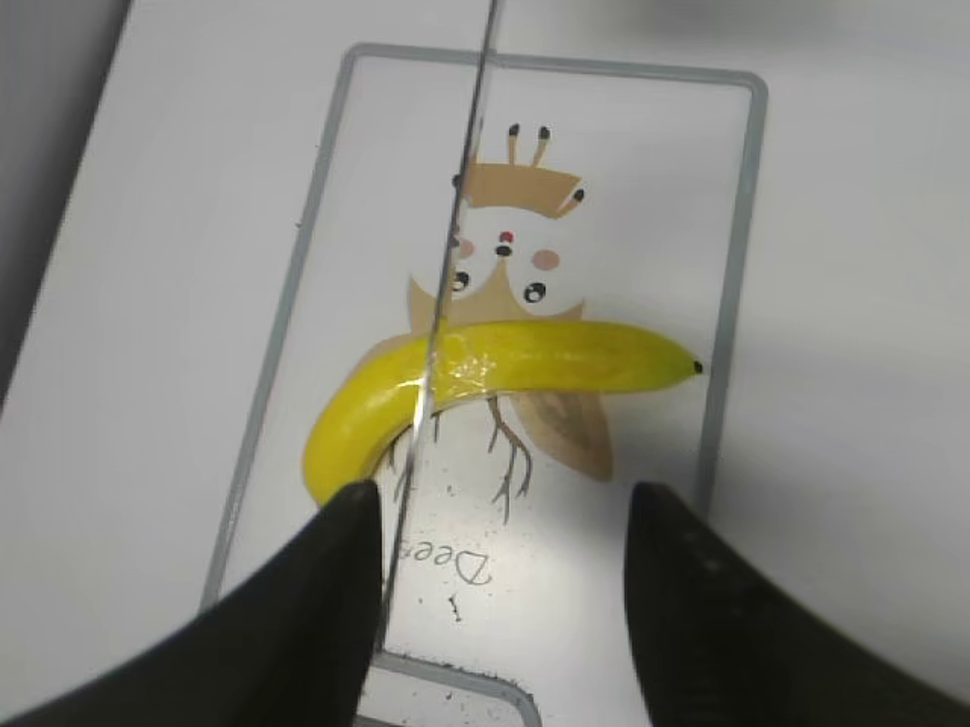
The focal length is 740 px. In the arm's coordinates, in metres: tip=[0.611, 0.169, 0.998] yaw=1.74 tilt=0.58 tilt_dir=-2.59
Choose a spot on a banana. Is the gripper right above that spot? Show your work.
Banana: at (506, 356)
Going straight down, the gripper lands at: (610, 499)
Gap right in the image: about -0.040 m
Gap up in the image: about 0.061 m
Image right, in the arm's axes = (cos(yaw), sin(yaw)) = (cos(1.74), sin(1.74)) = (-0.168, 0.986)
Image up, in the arm's axes = (-sin(yaw), cos(yaw)) = (-0.986, -0.168)
Move = gap right * image right + gap up * image up = -0.040 * (-0.168, 0.986) + 0.061 * (-0.986, -0.168) = (-0.053, -0.050) m
New position = tip + move = (0.611, 0.169) + (-0.053, -0.050) = (0.558, 0.119) m
Distance to move = sqrt((-0.053)^2 + (-0.050)^2) = 0.073 m
Lined up (within 0.02 m)? 0.073 >= 0.02, so no
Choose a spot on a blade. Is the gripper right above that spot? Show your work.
Blade: at (426, 393)
Going straight down, the gripper lands at: (610, 499)
Gap right in the image: about -0.077 m
Gap up in the image: about 0.045 m
Image right, in the arm's axes = (cos(yaw), sin(yaw)) = (cos(1.74), sin(1.74)) = (-0.168, 0.986)
Image up, in the arm's axes = (-sin(yaw), cos(yaw)) = (-0.986, -0.168)
Move = gap right * image right + gap up * image up = -0.077 * (-0.168, 0.986) + 0.045 * (-0.986, -0.168) = (-0.031, -0.083) m
New position = tip + move = (0.611, 0.169) + (-0.031, -0.083) = (0.580, 0.086) m
Distance to move = sqrt((-0.031)^2 + (-0.083)^2) = 0.089 m
Lined up (within 0.02 m)? 0.089 >= 0.02, so no
